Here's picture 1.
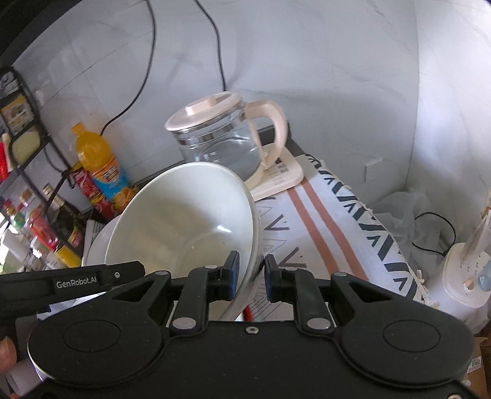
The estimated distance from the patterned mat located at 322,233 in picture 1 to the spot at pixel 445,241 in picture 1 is 808 millimetres.
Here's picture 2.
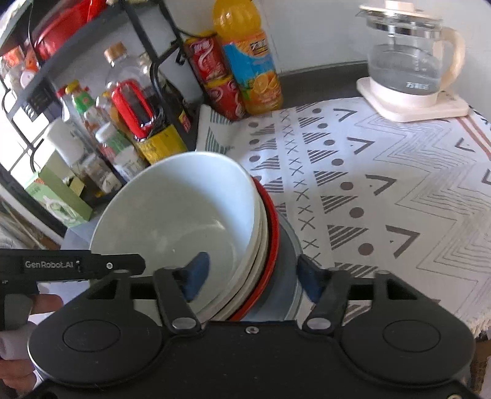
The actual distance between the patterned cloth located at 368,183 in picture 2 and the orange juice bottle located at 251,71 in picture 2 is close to 282 millimetres.
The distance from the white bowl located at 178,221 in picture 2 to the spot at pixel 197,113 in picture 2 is 271 millimetres.
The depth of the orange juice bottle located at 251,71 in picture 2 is 369 millimetres.
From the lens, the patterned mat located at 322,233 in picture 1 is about 375 millimetres away.
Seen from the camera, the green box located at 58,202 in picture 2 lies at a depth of 369 millimetres.
